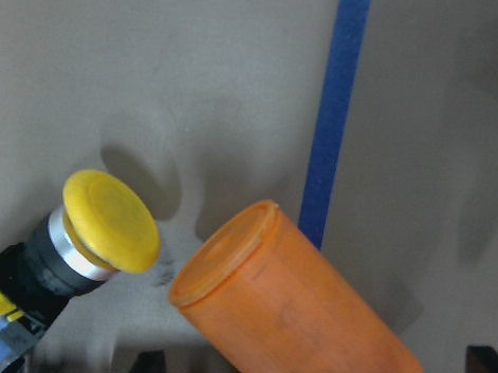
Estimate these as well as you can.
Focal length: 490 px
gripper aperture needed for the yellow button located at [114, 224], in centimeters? 3.7 cm
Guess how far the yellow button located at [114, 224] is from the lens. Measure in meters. 0.150 m
